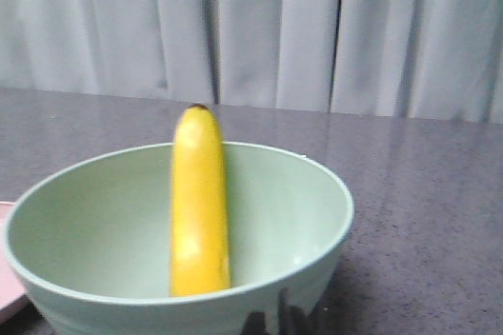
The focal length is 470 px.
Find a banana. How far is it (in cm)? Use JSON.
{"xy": [198, 214], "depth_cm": 31.8}
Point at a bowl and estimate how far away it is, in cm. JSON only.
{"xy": [86, 243], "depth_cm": 32.7}
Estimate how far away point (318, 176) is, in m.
0.33
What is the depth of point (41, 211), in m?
0.29
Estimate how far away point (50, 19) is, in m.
0.82
